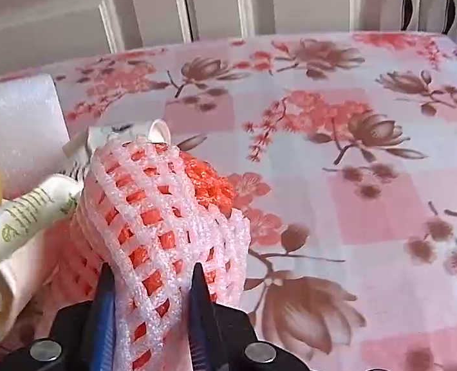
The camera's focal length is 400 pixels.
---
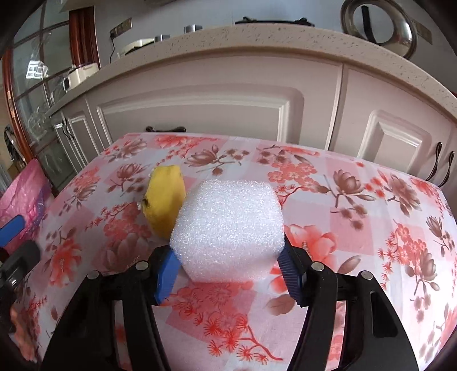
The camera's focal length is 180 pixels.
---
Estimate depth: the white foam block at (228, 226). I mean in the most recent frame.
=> That's 94 mm.
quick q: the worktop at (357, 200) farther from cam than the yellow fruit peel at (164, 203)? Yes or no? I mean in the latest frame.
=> Yes.
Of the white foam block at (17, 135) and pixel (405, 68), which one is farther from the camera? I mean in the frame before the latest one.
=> It's pixel (405, 68).
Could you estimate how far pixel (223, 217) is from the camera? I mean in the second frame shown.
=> It's roughly 98 mm from the lens.
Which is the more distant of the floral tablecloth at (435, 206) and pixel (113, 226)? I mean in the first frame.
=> The floral tablecloth at (435, 206), I'd say.
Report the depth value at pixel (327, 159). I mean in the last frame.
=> 248 mm from the camera.
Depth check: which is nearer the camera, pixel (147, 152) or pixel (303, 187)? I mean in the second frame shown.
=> Pixel (303, 187) is closest.
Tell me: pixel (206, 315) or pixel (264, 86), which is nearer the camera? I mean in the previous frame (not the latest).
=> Pixel (206, 315) is closer to the camera.
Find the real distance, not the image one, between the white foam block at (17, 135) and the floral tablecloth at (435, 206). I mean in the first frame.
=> 264 mm or so.
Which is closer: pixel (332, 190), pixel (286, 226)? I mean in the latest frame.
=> Pixel (286, 226) is in front.
